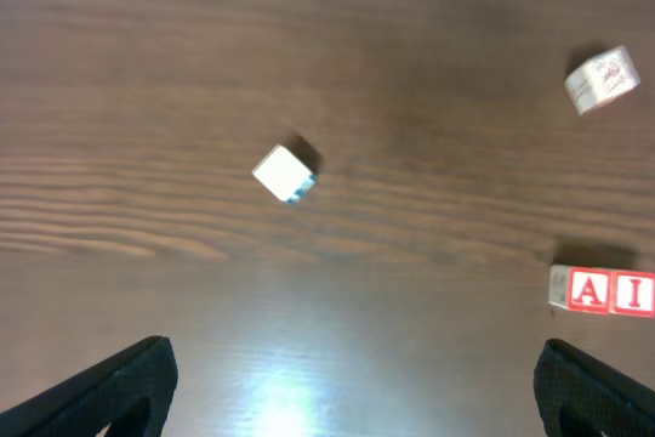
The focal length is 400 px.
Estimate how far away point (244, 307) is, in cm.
31.4
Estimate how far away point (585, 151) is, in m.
0.308
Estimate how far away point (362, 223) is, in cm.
31.3
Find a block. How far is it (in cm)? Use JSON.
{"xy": [604, 78], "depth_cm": 28.0}
